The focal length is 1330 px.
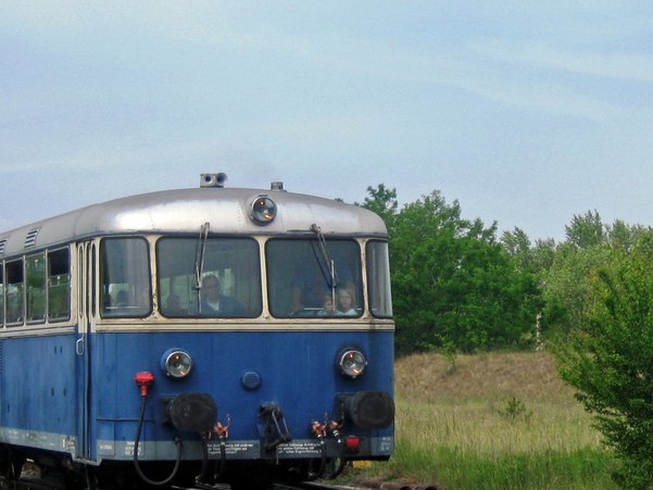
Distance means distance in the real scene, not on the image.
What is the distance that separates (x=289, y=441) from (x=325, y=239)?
1957mm

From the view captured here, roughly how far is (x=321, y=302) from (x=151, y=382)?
1.83m

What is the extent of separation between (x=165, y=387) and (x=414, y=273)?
179ft

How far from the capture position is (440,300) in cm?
6549

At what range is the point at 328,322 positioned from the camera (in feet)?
40.6

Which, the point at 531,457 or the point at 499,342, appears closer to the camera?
the point at 531,457

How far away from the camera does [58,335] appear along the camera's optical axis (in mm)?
12860

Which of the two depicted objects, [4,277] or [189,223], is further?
[4,277]

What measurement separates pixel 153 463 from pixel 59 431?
4.00 feet

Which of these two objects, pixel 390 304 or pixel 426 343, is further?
pixel 426 343

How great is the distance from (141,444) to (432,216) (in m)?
65.4

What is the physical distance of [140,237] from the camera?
1197 centimetres

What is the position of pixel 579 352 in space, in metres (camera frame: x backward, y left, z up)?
(-14.63, -2.79, -1.19)

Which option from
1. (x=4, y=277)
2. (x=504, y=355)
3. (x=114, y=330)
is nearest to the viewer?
(x=114, y=330)

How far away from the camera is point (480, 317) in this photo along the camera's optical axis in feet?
210

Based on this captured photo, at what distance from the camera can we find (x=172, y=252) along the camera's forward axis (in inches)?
475

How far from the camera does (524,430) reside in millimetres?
19437

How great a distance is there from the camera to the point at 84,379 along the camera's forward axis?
39.9ft

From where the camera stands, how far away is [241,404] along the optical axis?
1204 centimetres

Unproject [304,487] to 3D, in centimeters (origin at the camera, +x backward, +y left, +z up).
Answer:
(-1626, 27, -299)

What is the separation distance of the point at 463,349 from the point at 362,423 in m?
51.9

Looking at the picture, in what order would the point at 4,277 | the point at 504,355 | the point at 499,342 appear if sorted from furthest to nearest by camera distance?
the point at 499,342, the point at 504,355, the point at 4,277

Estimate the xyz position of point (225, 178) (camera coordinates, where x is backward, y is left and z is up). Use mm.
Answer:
(-12973, 985, 644)
